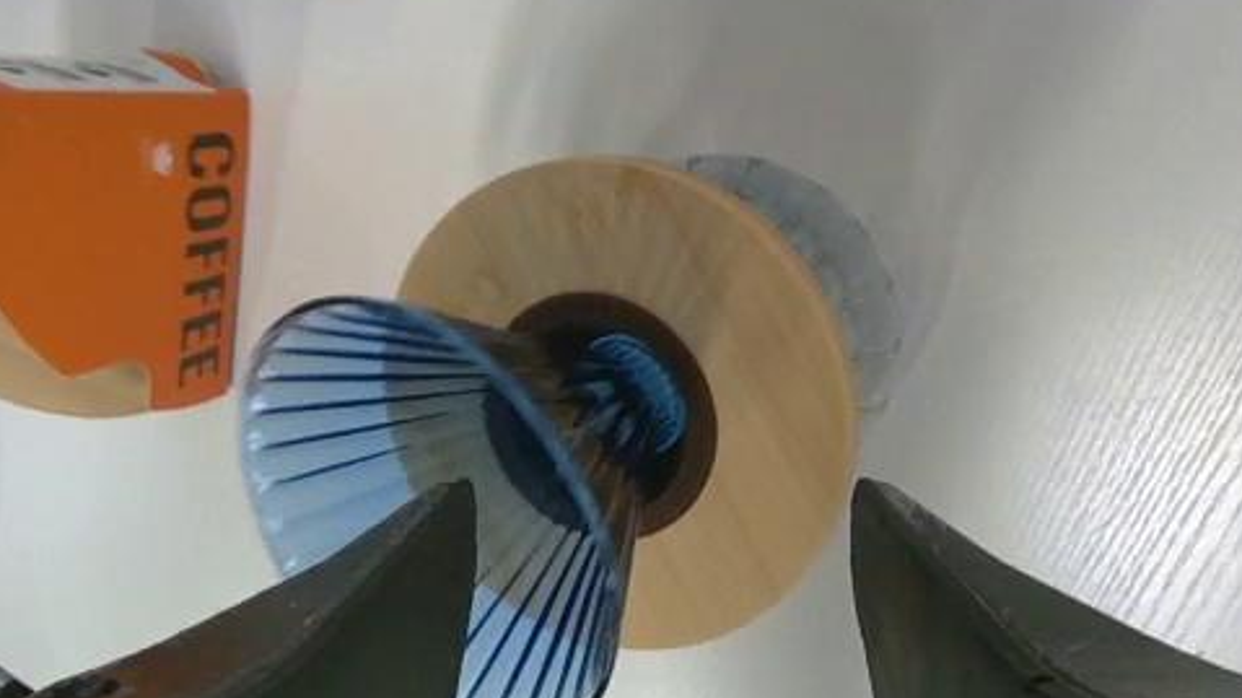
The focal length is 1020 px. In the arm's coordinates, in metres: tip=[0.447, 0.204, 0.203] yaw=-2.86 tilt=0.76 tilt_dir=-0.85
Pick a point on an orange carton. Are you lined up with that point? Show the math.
Orange carton: pixel (53, 203)
Where the gripper would land if it went straight down: (797, 392)
Offset right in the picture: about -0.244 m
Offset up in the picture: about 0.038 m
Picture right, in the arm's axes = (cos(yaw), sin(yaw)) = (cos(-2.86), sin(-2.86)) = (-0.961, -0.278)
Picture up, in the arm's axes = (-sin(yaw), cos(yaw)) = (0.278, -0.961)
Move = offset right * picture right + offset up * picture up = -0.244 * (-0.961, -0.278) + 0.038 * (0.278, -0.961) = (0.245, 0.031) m
Target = tip + move = (0.447, 0.204) + (0.245, 0.031) = (0.692, 0.235) m
Distance to move = sqrt(0.245^2 + 0.031^2) = 0.247 m
Lined up (within 0.02 m)? 0.247 >= 0.02, so no
